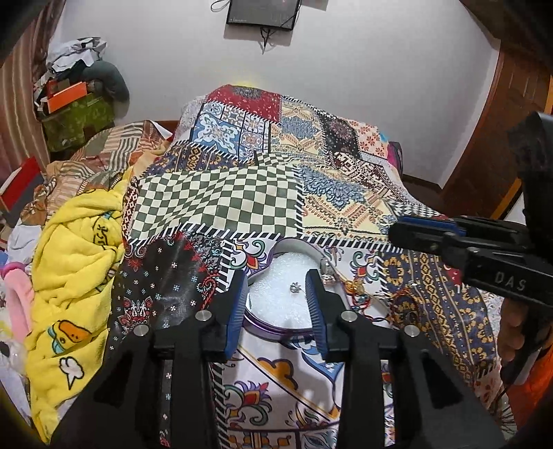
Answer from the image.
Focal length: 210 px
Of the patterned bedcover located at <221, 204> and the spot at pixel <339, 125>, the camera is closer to the patterned bedcover located at <221, 204>.
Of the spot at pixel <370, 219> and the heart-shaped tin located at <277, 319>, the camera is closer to the heart-shaped tin located at <277, 319>.
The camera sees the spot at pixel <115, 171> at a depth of five hundred seventy-eight millimetres.
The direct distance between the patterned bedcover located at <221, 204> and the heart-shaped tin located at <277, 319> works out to one hundred forty-eight millimetres.
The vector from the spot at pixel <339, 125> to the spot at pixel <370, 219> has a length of five hundred twenty-four millimetres.
